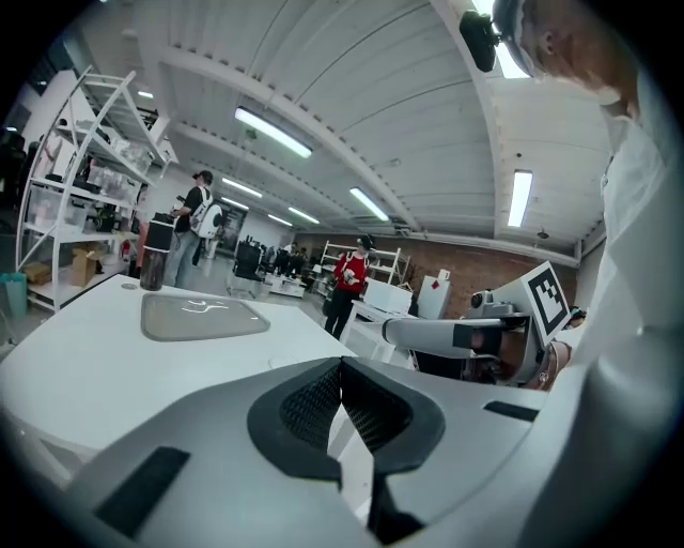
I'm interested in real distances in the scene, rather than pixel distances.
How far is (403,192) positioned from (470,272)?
2.33 metres

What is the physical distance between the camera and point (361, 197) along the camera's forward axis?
3.01 meters

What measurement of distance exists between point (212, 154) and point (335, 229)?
15.006 feet

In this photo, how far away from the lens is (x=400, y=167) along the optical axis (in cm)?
231.2

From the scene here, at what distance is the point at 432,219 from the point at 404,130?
2.53 meters

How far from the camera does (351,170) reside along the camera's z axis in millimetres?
2834

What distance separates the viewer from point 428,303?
307.4 cm

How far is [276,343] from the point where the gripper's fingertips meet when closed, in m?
0.41

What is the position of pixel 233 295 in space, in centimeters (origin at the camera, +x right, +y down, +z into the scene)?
(-200.9, 39.7, 271.3)

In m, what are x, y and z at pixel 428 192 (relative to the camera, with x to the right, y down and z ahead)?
(1.661, -1.573, 2.665)

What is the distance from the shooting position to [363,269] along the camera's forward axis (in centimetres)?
210.6

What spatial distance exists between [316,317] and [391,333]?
10.859ft

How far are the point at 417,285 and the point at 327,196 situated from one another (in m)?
3.42

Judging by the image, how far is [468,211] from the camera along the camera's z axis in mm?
2637

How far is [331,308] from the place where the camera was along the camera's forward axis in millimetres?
2166

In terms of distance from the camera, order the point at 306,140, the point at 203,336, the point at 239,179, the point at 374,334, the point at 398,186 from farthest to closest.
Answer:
the point at 239,179 → the point at 398,186 → the point at 306,140 → the point at 374,334 → the point at 203,336

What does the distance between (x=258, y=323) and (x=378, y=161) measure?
2909 mm

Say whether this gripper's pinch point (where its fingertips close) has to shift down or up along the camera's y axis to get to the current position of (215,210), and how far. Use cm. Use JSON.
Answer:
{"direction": "up", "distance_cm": 85.8}

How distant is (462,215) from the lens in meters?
2.87

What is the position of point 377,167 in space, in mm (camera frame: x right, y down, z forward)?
(656, -1892, 2512)

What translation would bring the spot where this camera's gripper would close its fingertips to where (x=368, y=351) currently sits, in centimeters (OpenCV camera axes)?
(43.1, 116.8, 230.4)

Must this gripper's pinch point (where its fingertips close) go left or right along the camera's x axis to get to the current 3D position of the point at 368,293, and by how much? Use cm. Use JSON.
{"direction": "right", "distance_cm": 28.5}

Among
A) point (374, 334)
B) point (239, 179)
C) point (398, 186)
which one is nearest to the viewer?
point (374, 334)

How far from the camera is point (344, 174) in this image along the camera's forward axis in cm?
306.2

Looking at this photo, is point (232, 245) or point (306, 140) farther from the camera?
point (232, 245)

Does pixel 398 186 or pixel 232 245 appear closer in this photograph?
pixel 398 186

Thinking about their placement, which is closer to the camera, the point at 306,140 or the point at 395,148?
the point at 395,148
